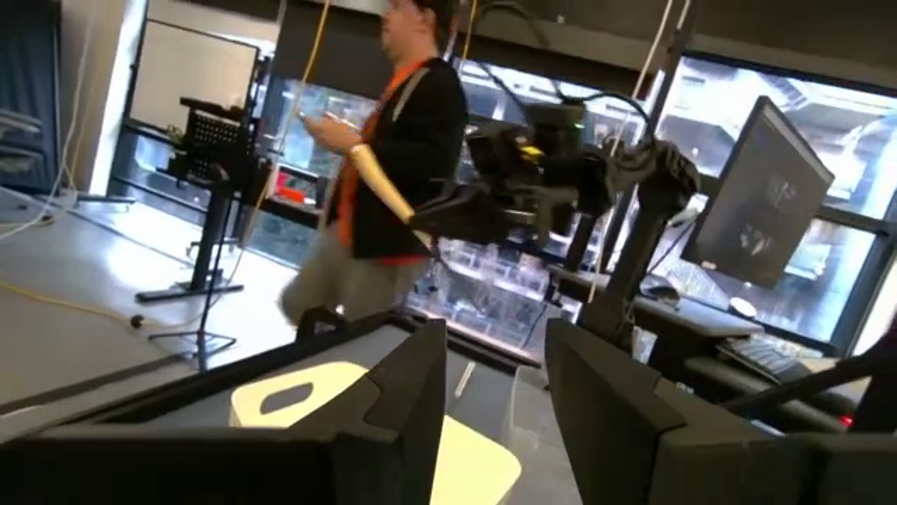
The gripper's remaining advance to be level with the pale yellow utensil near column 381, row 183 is 29 centimetres.
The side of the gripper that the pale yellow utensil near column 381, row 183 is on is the left.
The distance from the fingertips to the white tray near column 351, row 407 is 5 centimetres.
